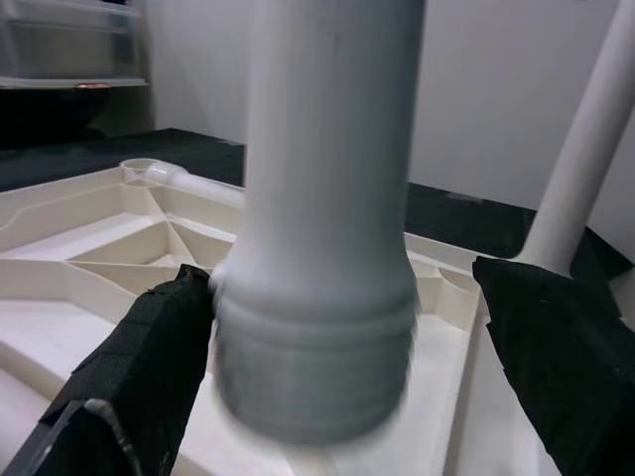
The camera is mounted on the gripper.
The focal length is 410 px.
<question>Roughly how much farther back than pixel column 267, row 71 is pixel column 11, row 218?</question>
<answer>The gap is 29.4 centimeters.</answer>
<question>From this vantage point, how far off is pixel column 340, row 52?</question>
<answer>Close to 7.1 centimeters.</answer>
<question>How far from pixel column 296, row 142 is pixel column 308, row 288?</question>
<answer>Roughly 2.8 centimeters.</answer>
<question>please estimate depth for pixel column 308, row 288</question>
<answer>I'd say 7.9 centimeters.</answer>
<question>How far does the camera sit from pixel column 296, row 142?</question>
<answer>Roughly 7.6 centimeters from the viewpoint.</answer>
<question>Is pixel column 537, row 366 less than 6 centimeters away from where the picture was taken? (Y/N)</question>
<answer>N</answer>
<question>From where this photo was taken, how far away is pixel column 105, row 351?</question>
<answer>Looks like 6.5 centimeters.</answer>
